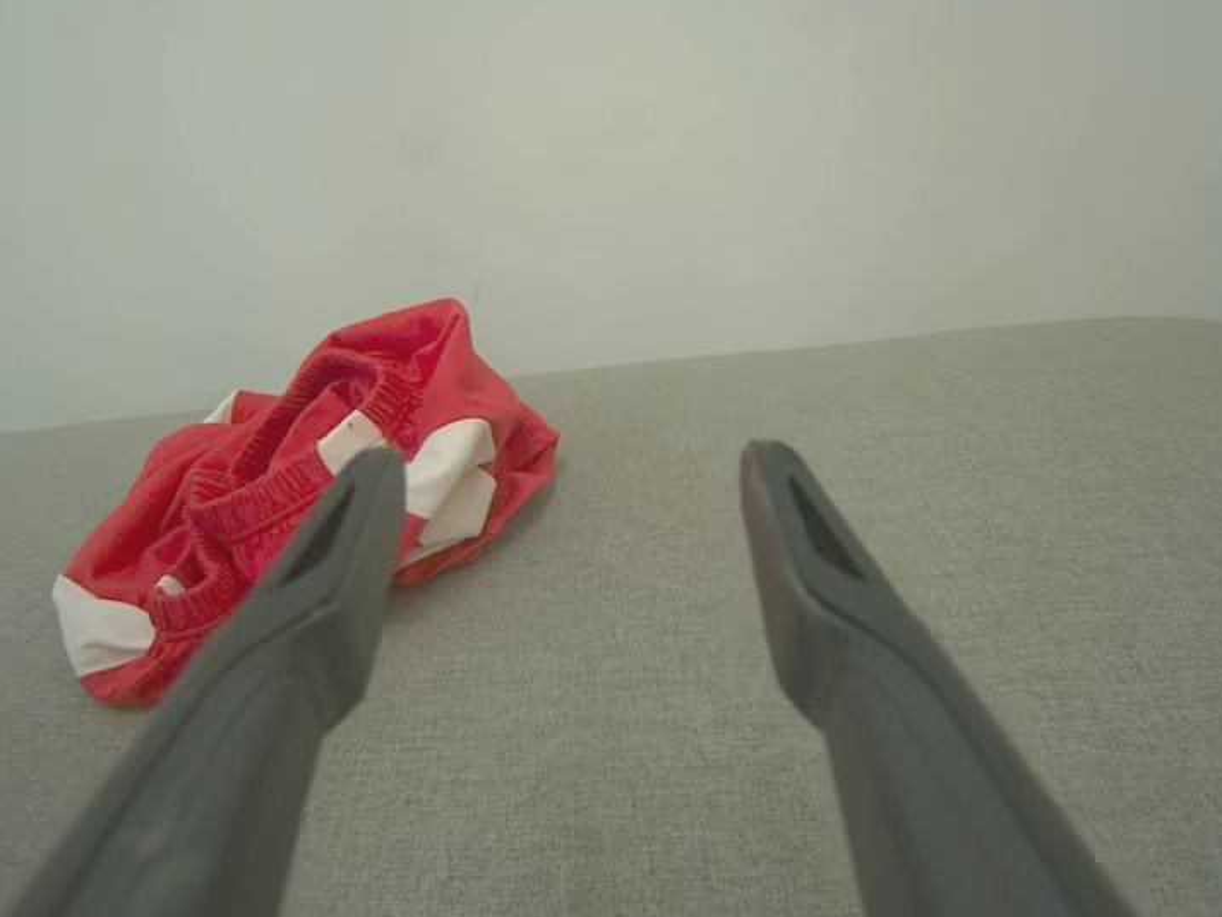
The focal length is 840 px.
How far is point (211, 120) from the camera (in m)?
0.665
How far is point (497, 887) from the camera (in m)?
0.210
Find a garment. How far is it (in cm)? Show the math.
Pixel: (400, 388)
Endpoints: (56, 610), (513, 392)
Size in pixels = sqrt((513 - 56)^2 + (610 - 392)^2) = 506 px
True size ≈ 17.6 cm
Distance from the camera = focal length * true size / size in pixels = 840 * 17.6 / 506 = 29.2 cm
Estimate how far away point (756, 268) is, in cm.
68.5
